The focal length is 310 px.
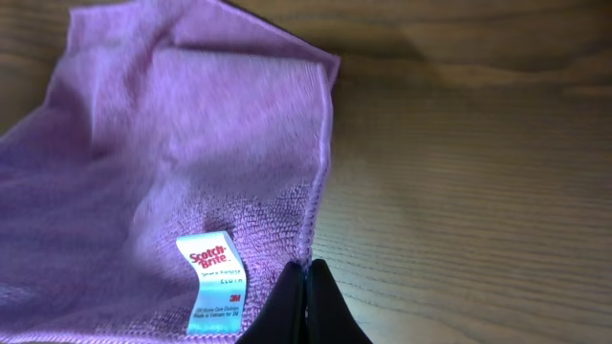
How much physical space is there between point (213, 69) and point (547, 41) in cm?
23.7

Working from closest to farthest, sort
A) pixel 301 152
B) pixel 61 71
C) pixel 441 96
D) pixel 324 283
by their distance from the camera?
pixel 324 283
pixel 301 152
pixel 441 96
pixel 61 71

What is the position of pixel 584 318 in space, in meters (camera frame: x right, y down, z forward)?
(0.183, 0.097, 0.201)

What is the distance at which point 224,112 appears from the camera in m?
0.239

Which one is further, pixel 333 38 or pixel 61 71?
pixel 61 71

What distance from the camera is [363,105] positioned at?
0.234m

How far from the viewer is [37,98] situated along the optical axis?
31.5 cm

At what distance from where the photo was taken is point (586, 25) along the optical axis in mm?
199

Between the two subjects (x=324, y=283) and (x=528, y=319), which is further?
(x=528, y=319)

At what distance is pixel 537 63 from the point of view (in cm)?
20.6

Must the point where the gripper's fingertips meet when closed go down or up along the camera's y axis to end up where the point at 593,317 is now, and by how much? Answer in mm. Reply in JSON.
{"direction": "down", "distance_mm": 61}

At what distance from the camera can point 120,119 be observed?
270 mm

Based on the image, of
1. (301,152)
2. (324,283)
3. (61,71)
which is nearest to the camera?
(324,283)

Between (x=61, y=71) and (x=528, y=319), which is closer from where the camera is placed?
(x=528, y=319)

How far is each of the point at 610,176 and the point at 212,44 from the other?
299mm

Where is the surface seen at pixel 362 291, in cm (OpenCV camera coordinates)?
(4.6, 9.3, 23.6)

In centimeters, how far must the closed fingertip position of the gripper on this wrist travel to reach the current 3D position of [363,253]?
15.1

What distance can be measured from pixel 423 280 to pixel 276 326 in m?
0.198

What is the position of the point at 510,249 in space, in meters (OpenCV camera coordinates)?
(0.142, 0.054, 0.211)

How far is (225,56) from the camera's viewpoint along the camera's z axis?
24.6 centimetres

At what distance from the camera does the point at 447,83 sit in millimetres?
220

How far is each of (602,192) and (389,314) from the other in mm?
162

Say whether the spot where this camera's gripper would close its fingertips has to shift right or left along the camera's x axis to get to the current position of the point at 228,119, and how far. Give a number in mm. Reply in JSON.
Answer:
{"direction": "left", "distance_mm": 57}

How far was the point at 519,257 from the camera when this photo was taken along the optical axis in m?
0.210

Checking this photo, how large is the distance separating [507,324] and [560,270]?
0.050m

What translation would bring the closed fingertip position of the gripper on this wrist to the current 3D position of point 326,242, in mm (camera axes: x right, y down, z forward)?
(18, 21, 148)

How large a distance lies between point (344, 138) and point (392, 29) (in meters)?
0.087
